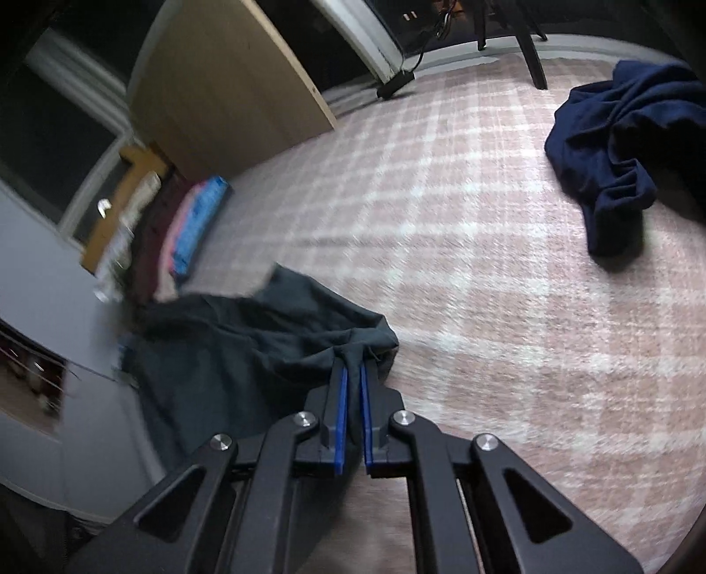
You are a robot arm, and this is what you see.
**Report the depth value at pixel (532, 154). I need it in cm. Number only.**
13.7

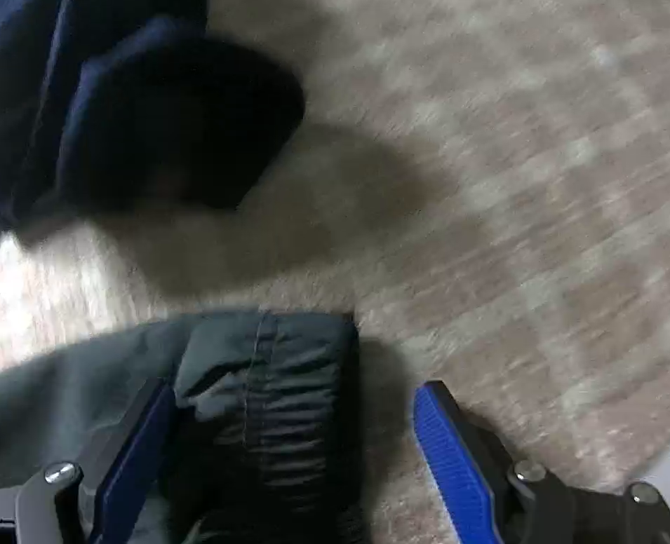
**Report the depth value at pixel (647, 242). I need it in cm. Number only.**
12.8

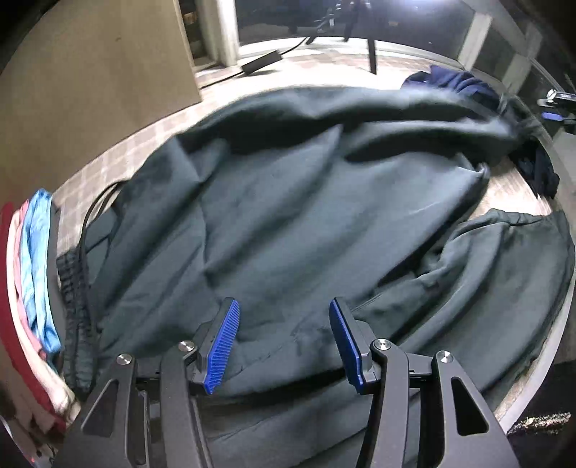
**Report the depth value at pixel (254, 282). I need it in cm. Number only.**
14.4

